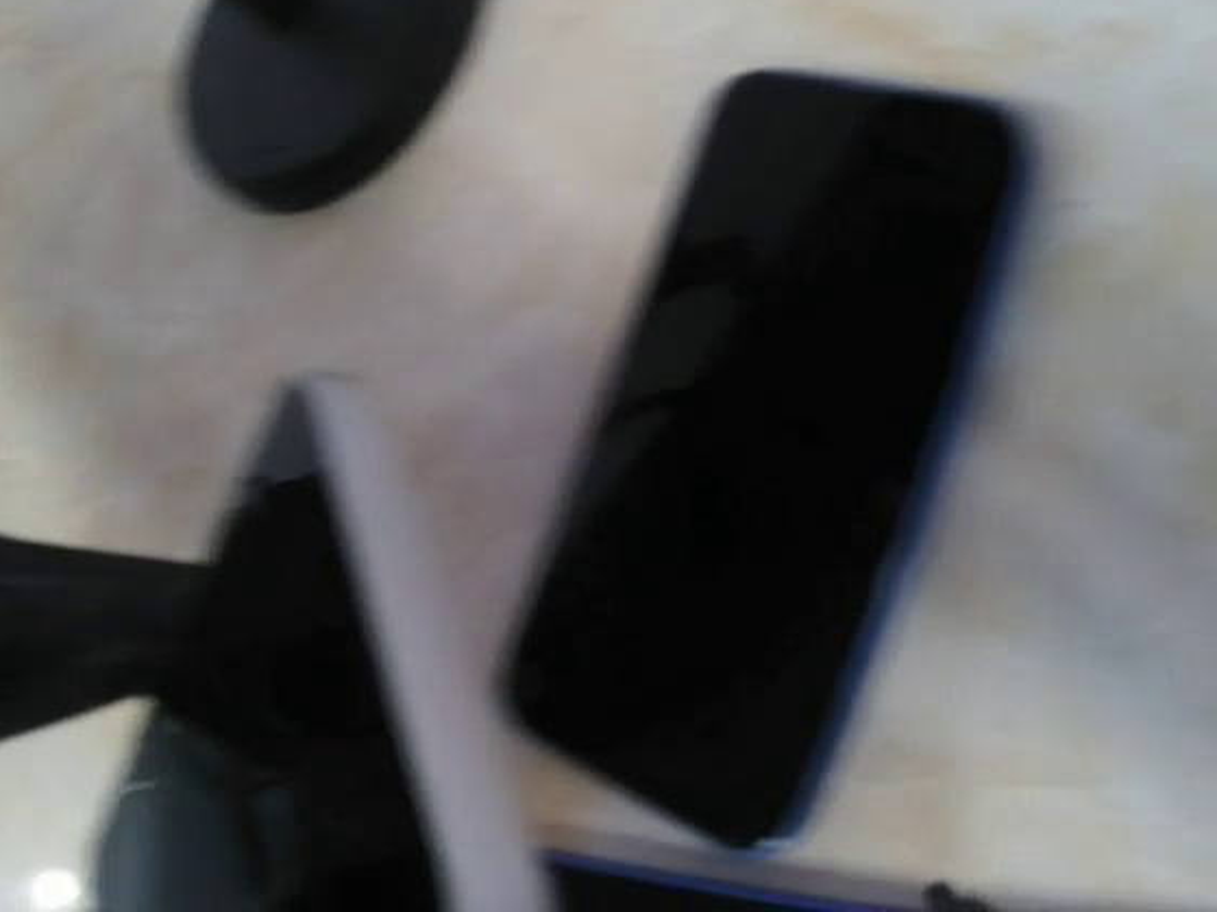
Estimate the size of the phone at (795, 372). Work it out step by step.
Actual size ≈ 14.5 cm
Edges: (635, 792), (905, 87)
Apparent size = √((905 - 635)² + (792 - 87)²) = 755 px
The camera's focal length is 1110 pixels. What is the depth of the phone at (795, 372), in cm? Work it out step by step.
Depth = focal length × actual size / apparent size = 1110 × 14.5 / 755 = 21.3 cm
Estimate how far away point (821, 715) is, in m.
0.18
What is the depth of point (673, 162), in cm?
24.4
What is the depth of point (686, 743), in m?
0.20
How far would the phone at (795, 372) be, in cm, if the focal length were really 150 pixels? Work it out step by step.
Depth = focal length × actual size / apparent size = 150 × 14.5 / 755 = 2.9 cm
